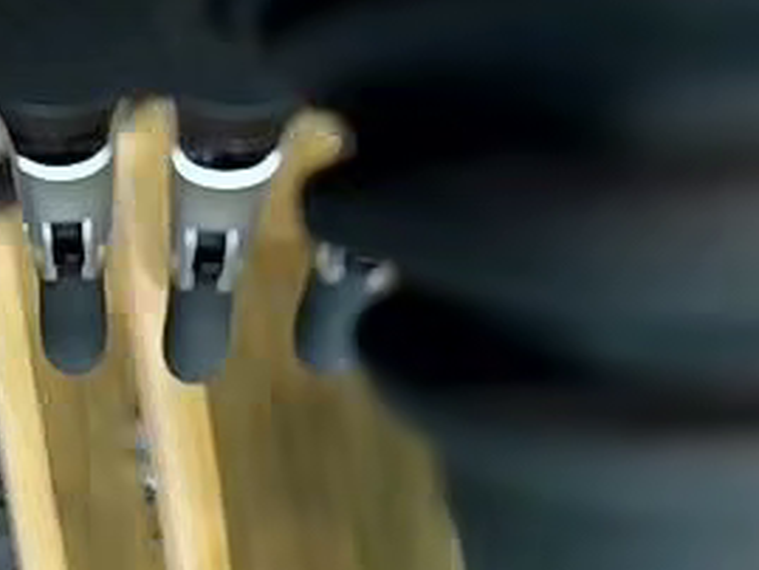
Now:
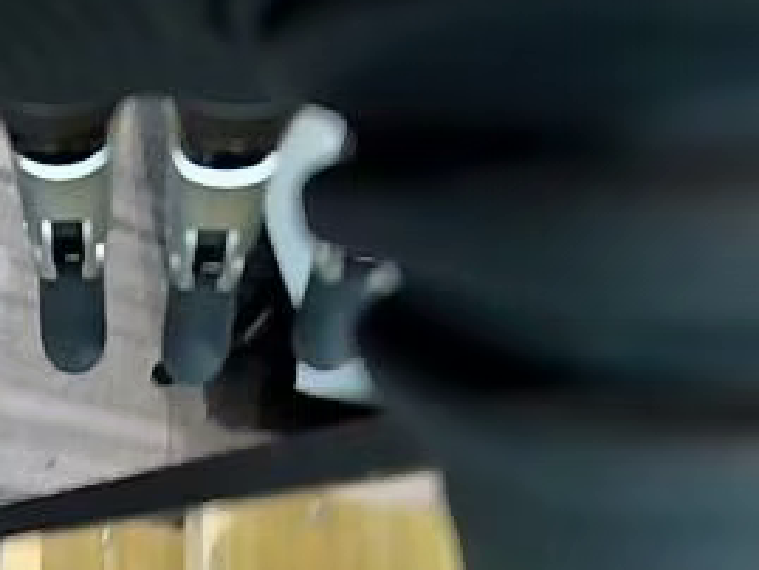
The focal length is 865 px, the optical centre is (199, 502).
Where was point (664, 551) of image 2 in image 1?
on the gripper
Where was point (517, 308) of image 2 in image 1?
on the gripper
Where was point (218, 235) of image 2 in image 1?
on the gripper
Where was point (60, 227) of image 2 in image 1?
on the gripper
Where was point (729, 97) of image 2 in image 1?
on the gripper
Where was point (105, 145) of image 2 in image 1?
on the gripper
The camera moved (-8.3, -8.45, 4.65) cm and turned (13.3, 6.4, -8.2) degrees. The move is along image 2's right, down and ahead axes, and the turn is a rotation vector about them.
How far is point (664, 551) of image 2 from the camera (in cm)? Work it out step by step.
In image 1: it moves with the camera, so can't triangulate
Depth ≈ 5.4 cm
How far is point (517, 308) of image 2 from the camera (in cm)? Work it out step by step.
In image 1: it moves with the camera, so can't triangulate
Depth ≈ 5.4 cm
